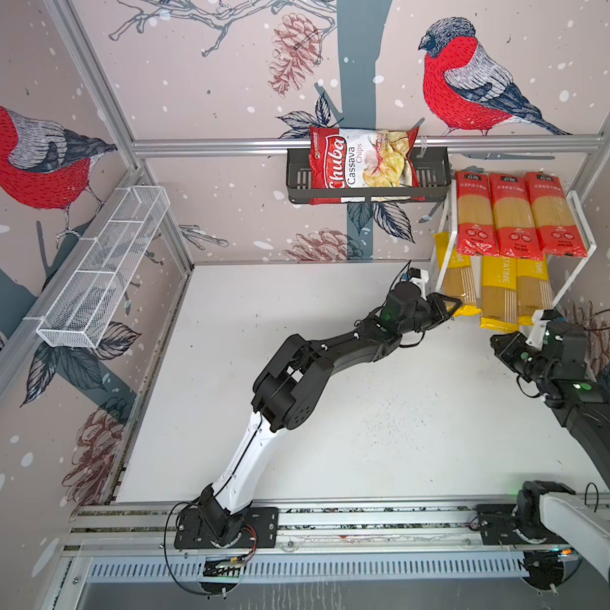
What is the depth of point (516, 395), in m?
0.728
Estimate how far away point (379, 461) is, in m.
0.839
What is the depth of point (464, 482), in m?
0.805
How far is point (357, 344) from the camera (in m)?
0.683
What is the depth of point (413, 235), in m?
1.217
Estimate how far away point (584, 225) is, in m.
0.810
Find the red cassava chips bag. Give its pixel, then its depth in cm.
(376, 158), 88.8 cm
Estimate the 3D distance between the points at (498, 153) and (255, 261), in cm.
81.8
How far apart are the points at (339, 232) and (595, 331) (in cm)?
78.7
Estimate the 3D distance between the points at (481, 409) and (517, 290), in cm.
30.8
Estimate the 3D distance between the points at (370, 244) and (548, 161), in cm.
55.7
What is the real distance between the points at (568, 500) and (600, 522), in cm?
8.1
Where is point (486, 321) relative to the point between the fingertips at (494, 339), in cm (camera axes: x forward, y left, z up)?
1.6, 1.2, 4.0
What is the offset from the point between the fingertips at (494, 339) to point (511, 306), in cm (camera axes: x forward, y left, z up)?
4.3, -5.9, 7.4
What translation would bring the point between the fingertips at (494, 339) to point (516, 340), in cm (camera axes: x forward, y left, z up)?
-10.9, 0.1, 1.2
